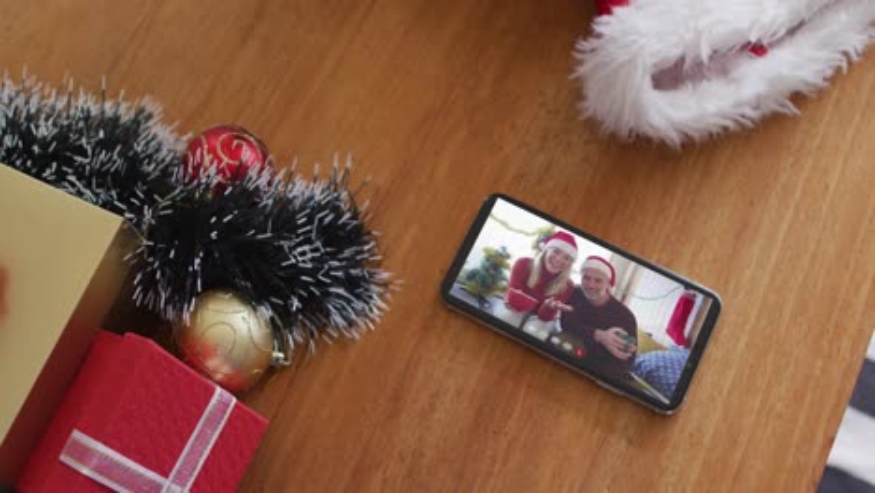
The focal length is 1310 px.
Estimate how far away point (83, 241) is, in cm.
70.2
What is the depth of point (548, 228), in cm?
81.8
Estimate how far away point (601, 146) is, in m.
0.837
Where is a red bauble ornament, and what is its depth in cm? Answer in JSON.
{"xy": [227, 154], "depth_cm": 77.7}
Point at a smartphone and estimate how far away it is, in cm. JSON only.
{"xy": [584, 303], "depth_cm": 80.6}
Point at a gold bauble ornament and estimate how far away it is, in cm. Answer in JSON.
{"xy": [227, 340], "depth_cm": 74.4}
